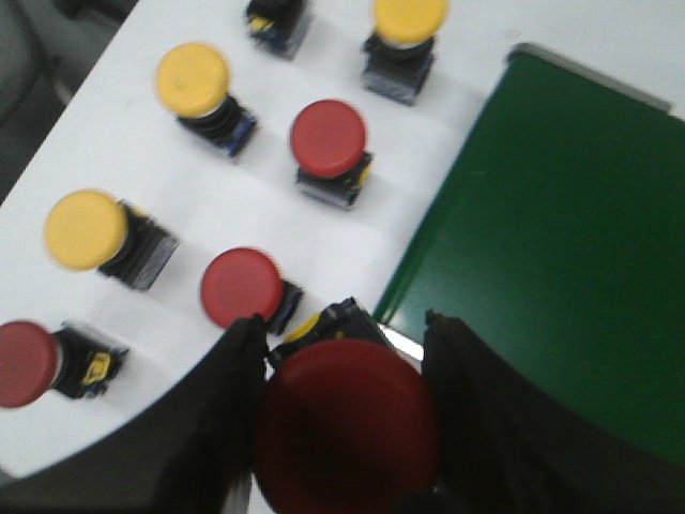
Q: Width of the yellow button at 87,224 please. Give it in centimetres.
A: 3.8 centimetres
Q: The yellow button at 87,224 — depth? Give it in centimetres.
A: 24.9 centimetres
